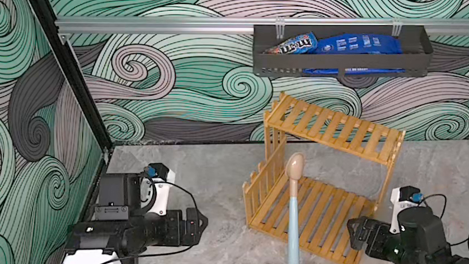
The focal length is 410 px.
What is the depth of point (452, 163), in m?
1.189
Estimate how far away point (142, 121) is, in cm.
122.7
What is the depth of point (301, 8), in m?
0.961
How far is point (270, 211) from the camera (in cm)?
105.4
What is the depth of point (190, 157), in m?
1.209
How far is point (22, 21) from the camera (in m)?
0.889
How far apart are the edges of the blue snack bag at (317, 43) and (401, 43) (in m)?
0.197
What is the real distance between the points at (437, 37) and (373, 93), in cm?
21.9
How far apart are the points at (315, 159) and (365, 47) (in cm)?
37.7
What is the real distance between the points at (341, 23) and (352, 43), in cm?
7.7
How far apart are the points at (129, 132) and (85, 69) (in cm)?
23.1
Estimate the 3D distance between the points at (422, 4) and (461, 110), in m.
0.380
